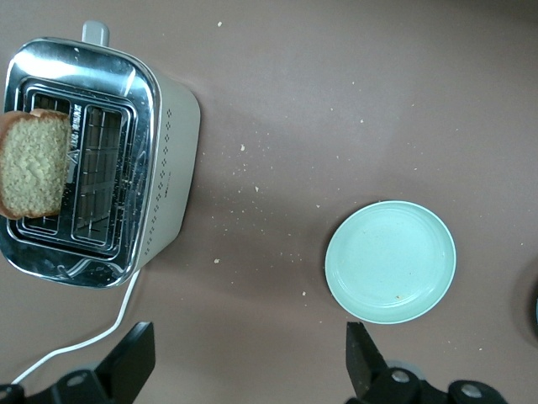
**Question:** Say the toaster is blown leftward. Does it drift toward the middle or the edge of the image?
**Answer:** the edge

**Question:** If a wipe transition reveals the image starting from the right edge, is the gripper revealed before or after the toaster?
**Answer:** before

